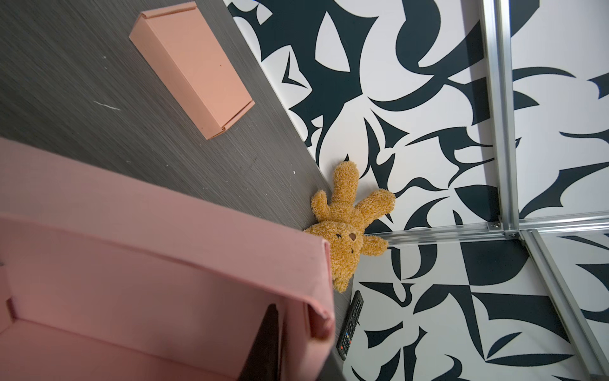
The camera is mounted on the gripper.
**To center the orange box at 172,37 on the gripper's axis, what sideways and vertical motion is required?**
left by 15.0 centimetres, up by 13.1 centimetres

